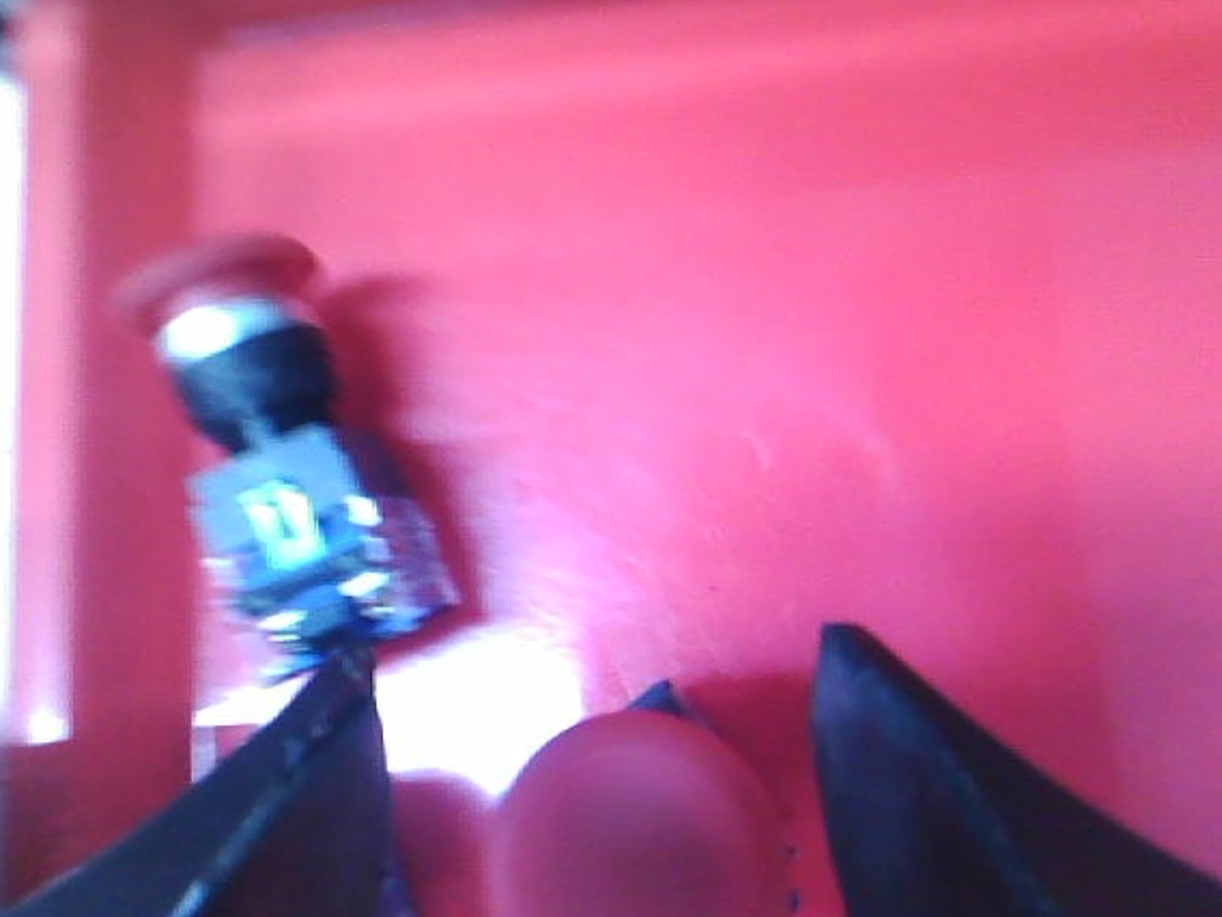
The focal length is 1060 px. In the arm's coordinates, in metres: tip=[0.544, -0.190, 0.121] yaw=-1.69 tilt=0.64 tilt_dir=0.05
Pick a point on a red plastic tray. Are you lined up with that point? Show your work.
Red plastic tray: pixel (766, 261)
Going straight down, the gripper lands at: (631, 720)
Error right in the picture: about 0.023 m
Error up in the picture: about 0.090 m
Picture right, in the arm's axes = (cos(yaw), sin(yaw)) = (cos(-1.69), sin(-1.69)) = (-0.119, -0.993)
Picture up, in the arm's axes = (-sin(yaw), cos(yaw)) = (0.993, -0.119)
Move = error right * picture right + error up * picture up = 0.023 * (-0.119, -0.993) + 0.090 * (0.993, -0.119) = (0.087, -0.034) m
Goal = tip + move = (0.544, -0.190) + (0.087, -0.034) = (0.631, -0.224) m
Distance to move = sqrt(0.087^2 + (-0.034)^2) = 0.093 m
Lined up (within 0.02 m)? 0.093 >= 0.02, so no
